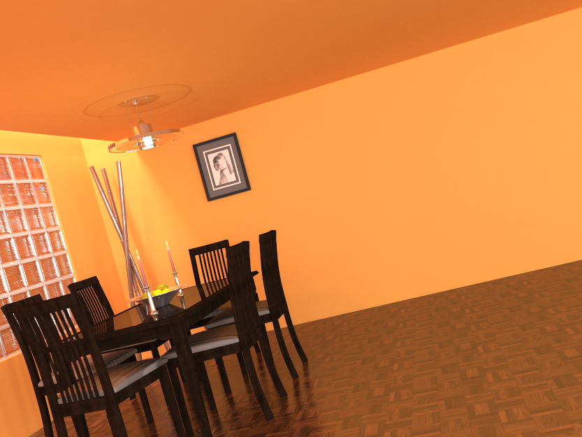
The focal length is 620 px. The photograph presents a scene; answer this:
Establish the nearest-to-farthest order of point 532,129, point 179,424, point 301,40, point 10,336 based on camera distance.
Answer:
point 179,424 < point 301,40 < point 10,336 < point 532,129

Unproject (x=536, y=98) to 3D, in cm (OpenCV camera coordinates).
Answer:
(174, -85, 435)

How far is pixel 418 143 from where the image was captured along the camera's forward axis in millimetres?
4540

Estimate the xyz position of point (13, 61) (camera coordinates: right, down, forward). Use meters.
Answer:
(-1.07, -0.60, 2.44)

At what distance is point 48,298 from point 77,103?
1.51m

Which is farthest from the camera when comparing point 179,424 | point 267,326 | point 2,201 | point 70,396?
point 267,326

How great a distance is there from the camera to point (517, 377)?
2458mm

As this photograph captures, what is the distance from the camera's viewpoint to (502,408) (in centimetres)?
220

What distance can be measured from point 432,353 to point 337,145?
6.63 feet

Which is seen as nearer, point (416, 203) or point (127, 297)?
point (416, 203)

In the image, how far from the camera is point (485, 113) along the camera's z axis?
443 centimetres

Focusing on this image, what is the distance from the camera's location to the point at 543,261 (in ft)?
14.5

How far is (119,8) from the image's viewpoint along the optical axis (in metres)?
2.18

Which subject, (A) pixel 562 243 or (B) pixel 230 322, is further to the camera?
(A) pixel 562 243

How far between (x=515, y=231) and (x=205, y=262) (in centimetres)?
223

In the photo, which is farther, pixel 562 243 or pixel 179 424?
pixel 562 243

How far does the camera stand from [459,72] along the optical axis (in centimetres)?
445

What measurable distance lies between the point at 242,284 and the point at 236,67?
1.25 m

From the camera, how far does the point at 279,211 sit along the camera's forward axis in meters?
4.79

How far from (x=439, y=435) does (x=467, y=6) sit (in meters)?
2.35

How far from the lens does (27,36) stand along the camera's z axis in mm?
2216

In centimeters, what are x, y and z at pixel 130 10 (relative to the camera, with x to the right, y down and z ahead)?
(-57, -73, 223)

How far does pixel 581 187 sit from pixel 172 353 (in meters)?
3.12
